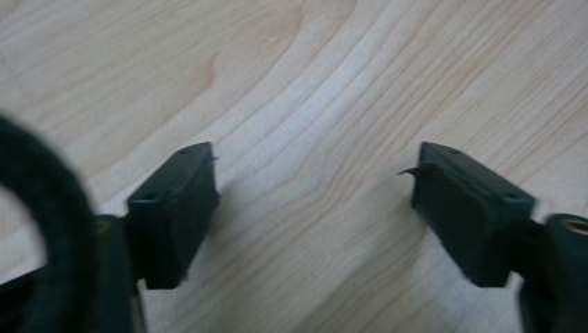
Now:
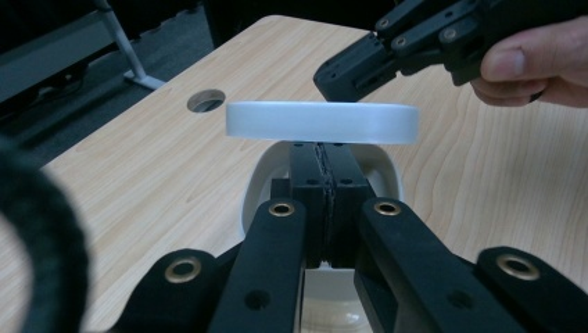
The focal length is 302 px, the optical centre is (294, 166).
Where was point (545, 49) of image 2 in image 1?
out of view
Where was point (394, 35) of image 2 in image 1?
out of view
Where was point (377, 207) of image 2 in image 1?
on the gripper
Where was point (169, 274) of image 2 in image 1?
on the gripper
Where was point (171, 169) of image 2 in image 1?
out of view
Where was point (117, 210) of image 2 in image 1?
out of view
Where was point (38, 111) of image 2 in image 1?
out of view
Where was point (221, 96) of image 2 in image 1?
out of view
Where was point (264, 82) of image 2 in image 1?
out of view
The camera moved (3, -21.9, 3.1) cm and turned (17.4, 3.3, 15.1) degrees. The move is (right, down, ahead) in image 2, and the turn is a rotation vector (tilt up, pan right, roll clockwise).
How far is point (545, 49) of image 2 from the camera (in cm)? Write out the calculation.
Same point in image 1: out of view, so can't triangulate
Depth ≈ 13.0 cm
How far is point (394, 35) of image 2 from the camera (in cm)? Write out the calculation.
Same point in image 1: out of view, so can't triangulate
Depth ≈ 15.5 cm
